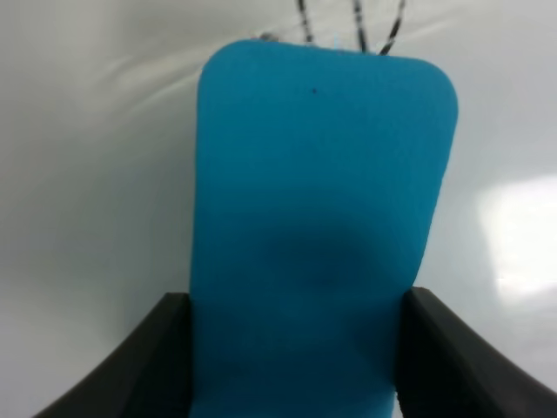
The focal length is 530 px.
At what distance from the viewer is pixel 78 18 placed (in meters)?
0.16

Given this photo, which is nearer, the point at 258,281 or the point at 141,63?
the point at 258,281

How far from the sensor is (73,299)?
0.17 metres

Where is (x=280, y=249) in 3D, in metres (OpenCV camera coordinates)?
(0.000, 0.008, 0.107)

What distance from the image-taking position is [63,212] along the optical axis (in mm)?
169

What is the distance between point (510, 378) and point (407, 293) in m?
0.03

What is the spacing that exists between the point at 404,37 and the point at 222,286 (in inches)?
3.84

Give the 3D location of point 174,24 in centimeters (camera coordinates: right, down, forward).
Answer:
(-3.2, -5.5, 16.0)

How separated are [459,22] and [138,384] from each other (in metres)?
0.14

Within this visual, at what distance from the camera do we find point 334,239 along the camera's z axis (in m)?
0.11

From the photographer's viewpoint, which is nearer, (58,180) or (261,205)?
(261,205)

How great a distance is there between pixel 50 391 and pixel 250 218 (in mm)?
117

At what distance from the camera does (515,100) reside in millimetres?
162

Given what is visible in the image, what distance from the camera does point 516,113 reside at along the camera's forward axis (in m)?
0.16

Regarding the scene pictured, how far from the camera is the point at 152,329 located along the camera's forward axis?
0.321 feet

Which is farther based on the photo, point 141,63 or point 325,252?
point 141,63

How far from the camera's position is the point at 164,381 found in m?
0.09

